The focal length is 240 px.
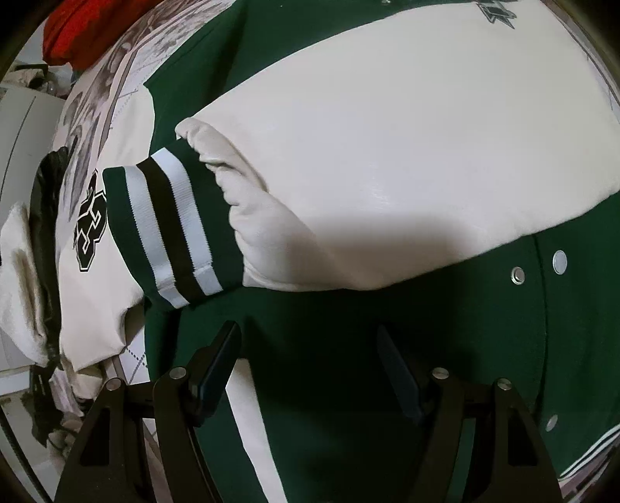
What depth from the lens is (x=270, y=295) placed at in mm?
131

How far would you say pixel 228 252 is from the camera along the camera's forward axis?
0.118 m

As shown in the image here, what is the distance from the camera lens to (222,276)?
124 mm

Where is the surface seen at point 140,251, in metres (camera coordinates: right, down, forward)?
(-0.087, -0.006, 0.102)

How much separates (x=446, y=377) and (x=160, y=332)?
6.66 inches

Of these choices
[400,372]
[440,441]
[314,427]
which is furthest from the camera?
[314,427]

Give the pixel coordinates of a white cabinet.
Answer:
(19,128)

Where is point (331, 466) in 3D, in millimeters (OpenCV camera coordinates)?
(15, 133, 113)

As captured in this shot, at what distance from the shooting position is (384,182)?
4.37 inches

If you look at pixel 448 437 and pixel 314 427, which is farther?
pixel 314 427

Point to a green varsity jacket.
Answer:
(349, 348)

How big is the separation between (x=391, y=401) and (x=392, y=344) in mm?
46

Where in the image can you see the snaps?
(517, 276)

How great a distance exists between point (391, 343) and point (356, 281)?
36mm

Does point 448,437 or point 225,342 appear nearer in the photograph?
point 448,437

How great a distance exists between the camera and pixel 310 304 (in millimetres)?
126

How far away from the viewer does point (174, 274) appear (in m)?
0.114

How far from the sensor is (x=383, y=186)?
0.111m

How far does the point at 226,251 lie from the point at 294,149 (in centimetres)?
6.6

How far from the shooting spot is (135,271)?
0.105m
